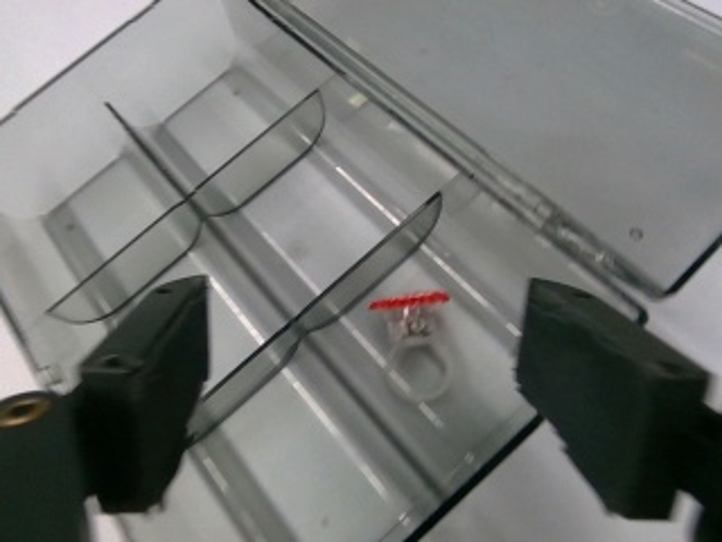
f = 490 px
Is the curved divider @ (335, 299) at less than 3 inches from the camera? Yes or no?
no
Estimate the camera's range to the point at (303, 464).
The point at (303, 464) sits about 5.9 inches away.
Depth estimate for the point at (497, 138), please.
Close to 7.2 inches.
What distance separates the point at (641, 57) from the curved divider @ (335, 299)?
Around 5.7 inches.
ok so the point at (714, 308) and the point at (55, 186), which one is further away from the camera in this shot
The point at (55, 186), by depth.
